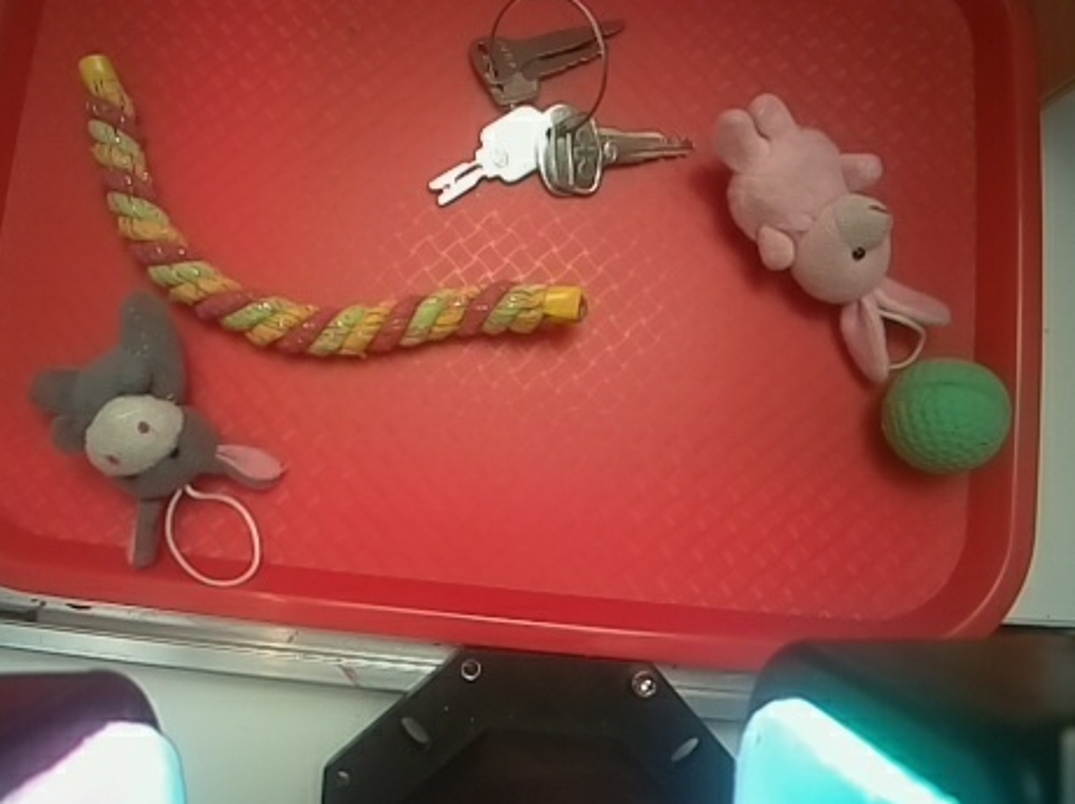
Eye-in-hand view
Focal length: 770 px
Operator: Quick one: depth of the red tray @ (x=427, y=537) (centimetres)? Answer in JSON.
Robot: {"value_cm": 28.4}
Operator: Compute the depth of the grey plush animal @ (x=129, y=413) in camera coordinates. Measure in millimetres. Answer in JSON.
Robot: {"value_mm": 247}
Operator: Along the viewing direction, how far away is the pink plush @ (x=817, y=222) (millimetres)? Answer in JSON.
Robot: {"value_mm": 264}
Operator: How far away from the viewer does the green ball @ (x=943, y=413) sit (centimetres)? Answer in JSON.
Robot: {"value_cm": 26.3}
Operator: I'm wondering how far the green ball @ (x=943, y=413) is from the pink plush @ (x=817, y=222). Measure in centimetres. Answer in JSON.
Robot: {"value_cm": 8.1}
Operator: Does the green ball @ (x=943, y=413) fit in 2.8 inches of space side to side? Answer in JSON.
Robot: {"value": true}
